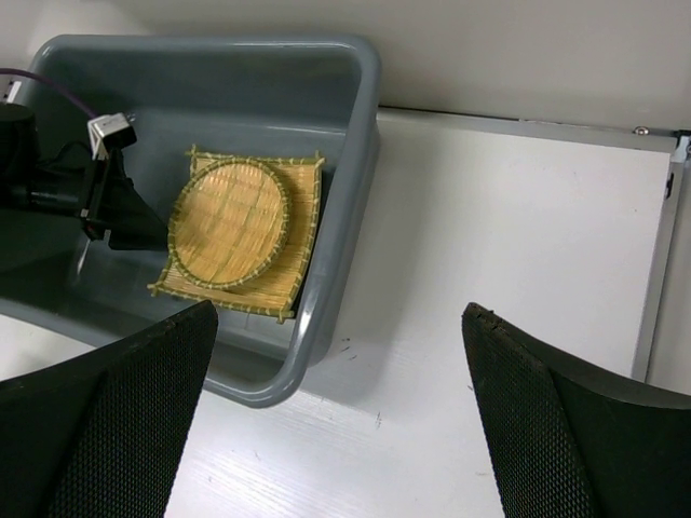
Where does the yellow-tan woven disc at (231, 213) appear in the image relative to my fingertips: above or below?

above

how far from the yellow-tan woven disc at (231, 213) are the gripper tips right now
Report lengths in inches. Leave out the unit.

17.5

